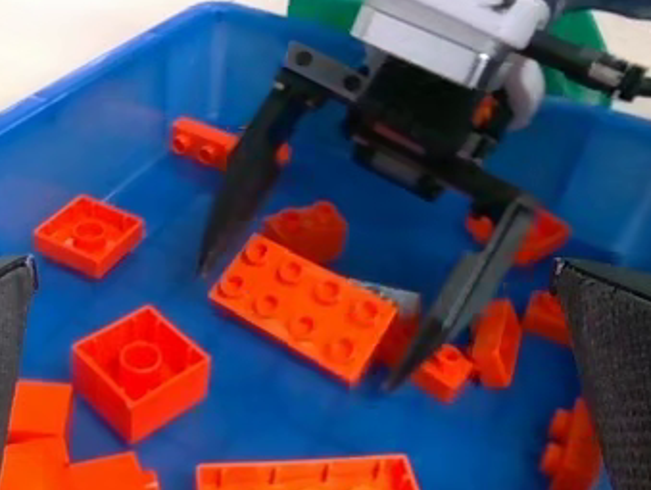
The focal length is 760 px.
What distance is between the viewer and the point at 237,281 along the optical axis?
10.35 inches

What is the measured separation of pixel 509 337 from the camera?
10.60 inches

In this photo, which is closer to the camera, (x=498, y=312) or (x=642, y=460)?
(x=642, y=460)

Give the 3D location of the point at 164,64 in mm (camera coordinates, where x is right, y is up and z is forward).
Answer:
(-70, 78, 323)

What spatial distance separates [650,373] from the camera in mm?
84

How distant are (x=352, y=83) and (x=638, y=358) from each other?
200 millimetres

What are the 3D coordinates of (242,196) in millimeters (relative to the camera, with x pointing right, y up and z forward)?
(-31, 18, 281)

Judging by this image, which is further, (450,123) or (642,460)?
(450,123)

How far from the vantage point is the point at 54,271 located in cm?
26.4

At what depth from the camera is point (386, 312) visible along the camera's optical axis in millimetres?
255

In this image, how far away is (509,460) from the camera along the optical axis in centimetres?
23.7

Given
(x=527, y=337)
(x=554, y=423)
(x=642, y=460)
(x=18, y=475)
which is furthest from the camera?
(x=527, y=337)

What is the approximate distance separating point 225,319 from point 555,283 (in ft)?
0.557

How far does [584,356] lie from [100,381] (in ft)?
0.485

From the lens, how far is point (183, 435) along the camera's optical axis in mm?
221

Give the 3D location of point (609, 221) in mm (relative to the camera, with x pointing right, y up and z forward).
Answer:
(118, 10, 333)

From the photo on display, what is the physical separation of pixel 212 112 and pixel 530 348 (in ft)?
0.615

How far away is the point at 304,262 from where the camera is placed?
0.873 feet

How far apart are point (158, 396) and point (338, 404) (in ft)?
0.197

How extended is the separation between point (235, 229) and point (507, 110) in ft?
0.352

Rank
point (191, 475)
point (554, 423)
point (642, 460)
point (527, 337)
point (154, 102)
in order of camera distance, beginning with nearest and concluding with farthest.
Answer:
point (642, 460), point (191, 475), point (554, 423), point (527, 337), point (154, 102)

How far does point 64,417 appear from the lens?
0.659ft

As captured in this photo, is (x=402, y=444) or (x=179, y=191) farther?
(x=179, y=191)
